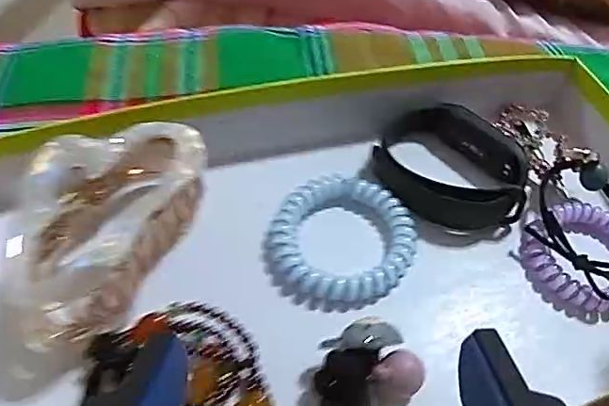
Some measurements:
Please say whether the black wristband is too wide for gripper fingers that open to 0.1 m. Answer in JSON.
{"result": false}
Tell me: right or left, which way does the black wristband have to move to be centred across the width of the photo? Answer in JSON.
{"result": "left"}
